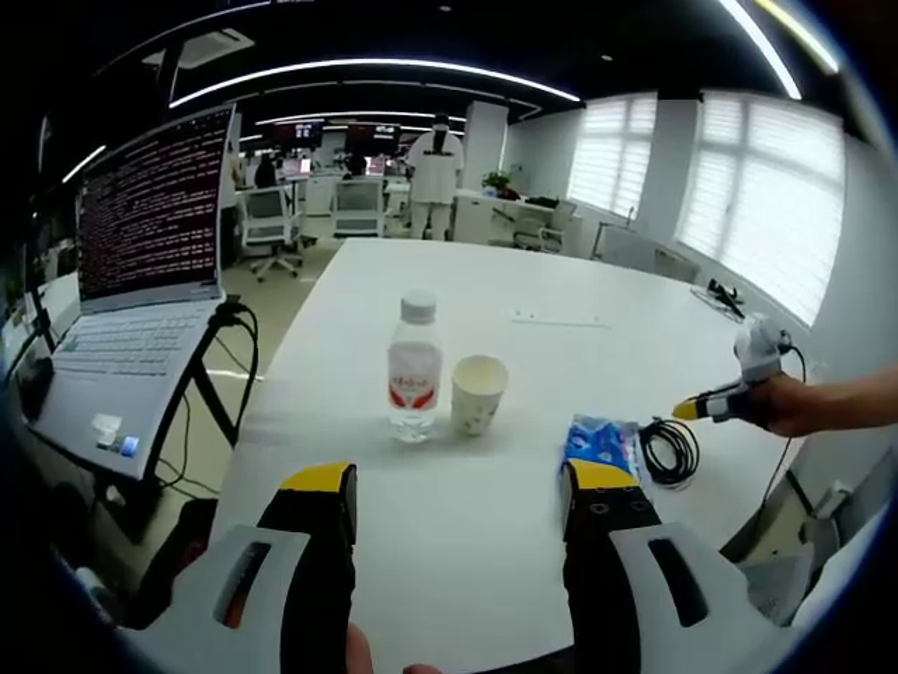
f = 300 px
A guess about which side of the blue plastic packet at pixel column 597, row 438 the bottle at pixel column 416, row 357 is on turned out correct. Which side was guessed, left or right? left
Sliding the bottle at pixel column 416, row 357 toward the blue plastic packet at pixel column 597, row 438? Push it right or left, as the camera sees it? right
